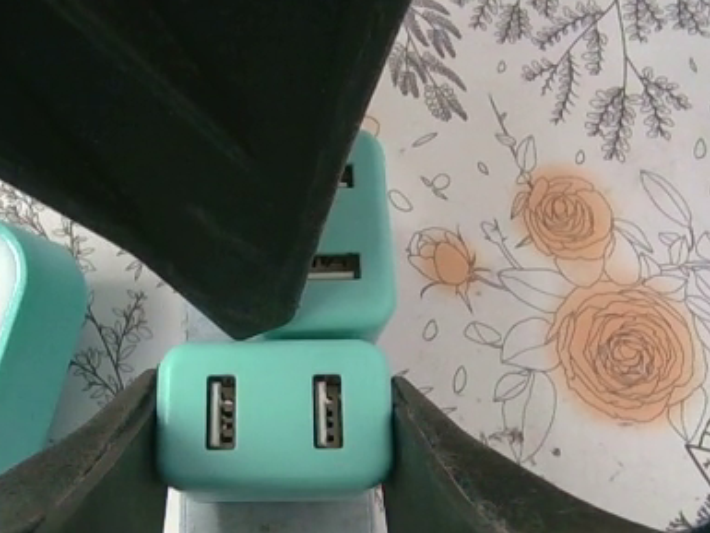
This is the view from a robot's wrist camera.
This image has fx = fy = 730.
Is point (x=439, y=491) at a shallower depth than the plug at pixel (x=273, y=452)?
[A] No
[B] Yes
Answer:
B
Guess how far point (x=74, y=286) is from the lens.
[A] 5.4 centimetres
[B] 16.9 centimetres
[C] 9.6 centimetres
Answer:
B
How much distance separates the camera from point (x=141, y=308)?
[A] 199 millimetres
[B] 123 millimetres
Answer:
A
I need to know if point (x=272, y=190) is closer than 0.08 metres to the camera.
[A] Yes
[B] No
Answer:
B
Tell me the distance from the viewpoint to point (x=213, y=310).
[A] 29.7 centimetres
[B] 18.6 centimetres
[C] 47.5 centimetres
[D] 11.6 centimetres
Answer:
D
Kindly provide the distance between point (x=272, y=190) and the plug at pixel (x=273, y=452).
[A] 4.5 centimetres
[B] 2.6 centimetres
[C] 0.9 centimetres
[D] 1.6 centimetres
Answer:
A
